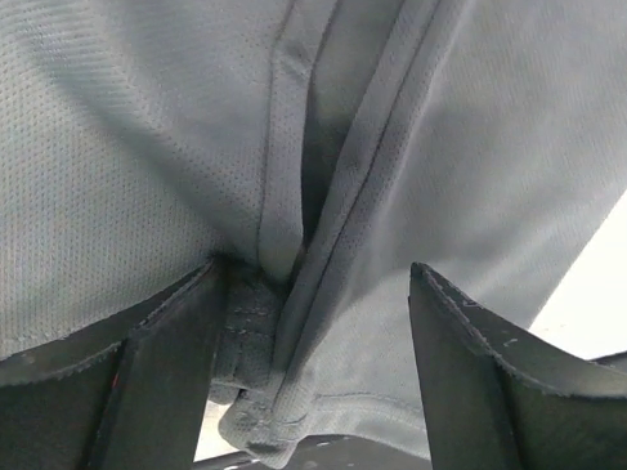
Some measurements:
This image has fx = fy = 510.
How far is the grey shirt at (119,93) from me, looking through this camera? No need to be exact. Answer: 0.12 m, roughly.
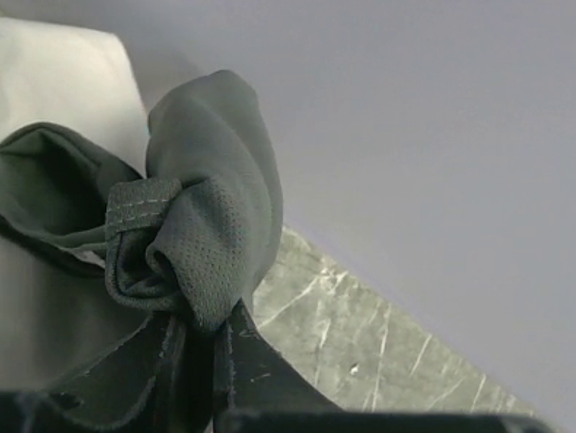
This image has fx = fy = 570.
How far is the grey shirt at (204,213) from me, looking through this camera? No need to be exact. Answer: 0.14 m, roughly.
